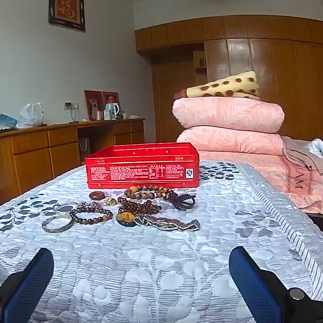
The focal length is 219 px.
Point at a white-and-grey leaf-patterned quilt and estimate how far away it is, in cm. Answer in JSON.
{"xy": [159, 281], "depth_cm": 18.3}
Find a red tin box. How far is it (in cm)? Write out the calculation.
Location: (143, 166)
Edges: (86, 166), (199, 165)
Size in pixels = sqrt((199 - 86)^2 + (166 - 165)^2) = 113 px
Actual size ≈ 23.9 cm
Distance from the camera = focal length * actual size / size in pixels = 219 * 23.9 / 113 = 46.3 cm
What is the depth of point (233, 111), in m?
1.047
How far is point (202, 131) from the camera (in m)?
1.173
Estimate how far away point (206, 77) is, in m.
3.443
